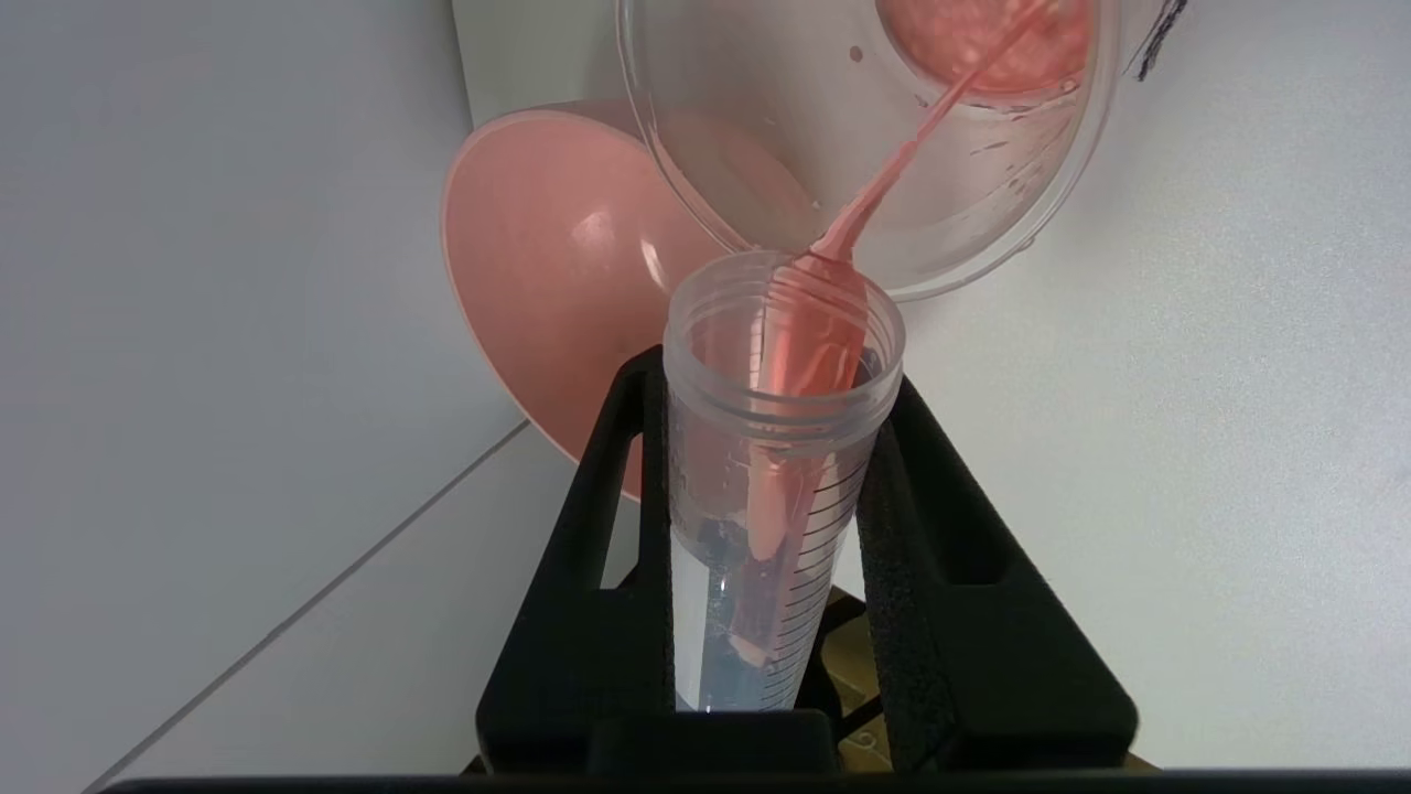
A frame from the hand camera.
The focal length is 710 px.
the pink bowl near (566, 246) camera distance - 281 millimeters
